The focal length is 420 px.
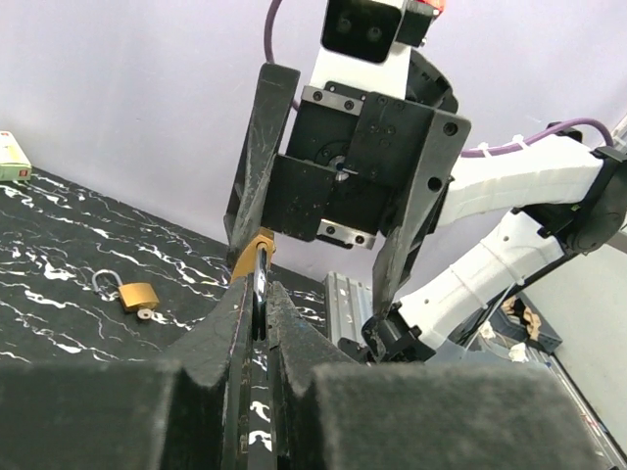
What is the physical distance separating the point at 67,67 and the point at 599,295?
3.027 meters

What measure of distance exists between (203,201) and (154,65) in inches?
9.86

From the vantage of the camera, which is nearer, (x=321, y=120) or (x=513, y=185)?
(x=321, y=120)

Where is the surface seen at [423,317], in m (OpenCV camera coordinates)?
(0.140, 0.107, 0.566)

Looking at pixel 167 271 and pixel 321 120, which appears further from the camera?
pixel 167 271

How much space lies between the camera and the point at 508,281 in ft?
1.760

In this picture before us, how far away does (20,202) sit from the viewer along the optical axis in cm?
62.1

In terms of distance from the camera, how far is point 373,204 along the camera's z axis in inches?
10.96

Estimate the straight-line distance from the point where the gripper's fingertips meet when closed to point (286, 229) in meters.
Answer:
0.131

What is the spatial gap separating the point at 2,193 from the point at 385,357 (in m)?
0.633

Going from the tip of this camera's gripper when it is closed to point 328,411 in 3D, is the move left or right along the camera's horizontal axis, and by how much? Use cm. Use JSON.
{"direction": "right", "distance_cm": 2.1}

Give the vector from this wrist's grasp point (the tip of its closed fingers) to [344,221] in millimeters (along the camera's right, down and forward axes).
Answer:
(39, -28, 135)

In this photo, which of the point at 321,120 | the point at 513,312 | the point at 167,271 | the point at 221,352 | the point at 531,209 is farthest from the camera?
the point at 513,312

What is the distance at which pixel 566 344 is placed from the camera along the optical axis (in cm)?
277.3

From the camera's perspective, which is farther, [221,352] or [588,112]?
[588,112]

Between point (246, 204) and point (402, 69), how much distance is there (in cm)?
13.5

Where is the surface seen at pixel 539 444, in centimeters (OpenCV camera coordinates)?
(1.6, 1.5, 3.2)

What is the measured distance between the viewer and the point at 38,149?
2.415ft

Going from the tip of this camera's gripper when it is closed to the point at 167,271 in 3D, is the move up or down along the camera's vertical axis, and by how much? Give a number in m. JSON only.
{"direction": "down", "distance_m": 0.039}

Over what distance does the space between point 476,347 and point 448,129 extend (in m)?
0.773

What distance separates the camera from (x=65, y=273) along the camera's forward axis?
0.550 m

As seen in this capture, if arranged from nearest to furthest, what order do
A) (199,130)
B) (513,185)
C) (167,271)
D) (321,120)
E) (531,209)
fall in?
1. (321,120)
2. (513,185)
3. (531,209)
4. (167,271)
5. (199,130)

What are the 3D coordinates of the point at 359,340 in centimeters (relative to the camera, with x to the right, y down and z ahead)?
(7.6, 18.1, 74.1)

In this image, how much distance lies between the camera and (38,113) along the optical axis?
706 mm

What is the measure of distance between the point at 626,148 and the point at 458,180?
0.503 metres

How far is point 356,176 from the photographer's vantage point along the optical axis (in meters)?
0.273

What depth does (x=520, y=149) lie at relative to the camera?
0.454 meters
